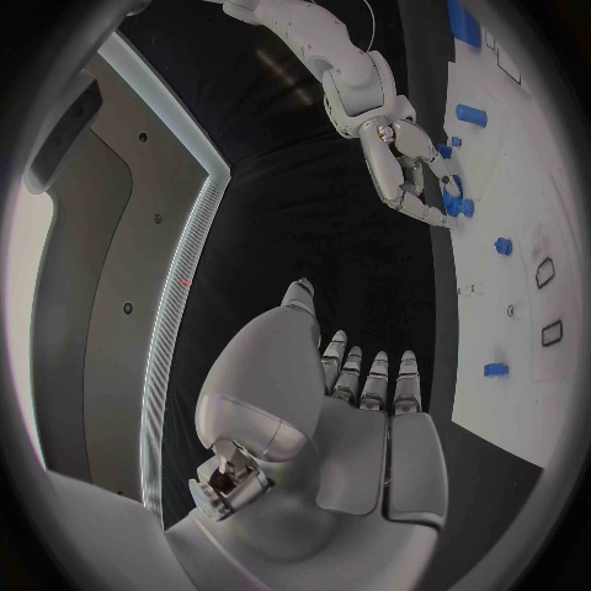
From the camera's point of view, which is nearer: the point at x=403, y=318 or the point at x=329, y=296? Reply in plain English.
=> The point at x=403, y=318, it seems.
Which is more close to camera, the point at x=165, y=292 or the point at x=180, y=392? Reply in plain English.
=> The point at x=180, y=392 is nearer the lens.
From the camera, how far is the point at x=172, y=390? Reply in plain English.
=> That's 42.0 inches.
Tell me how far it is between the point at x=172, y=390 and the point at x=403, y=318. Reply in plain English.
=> I'd say 62.5 inches.
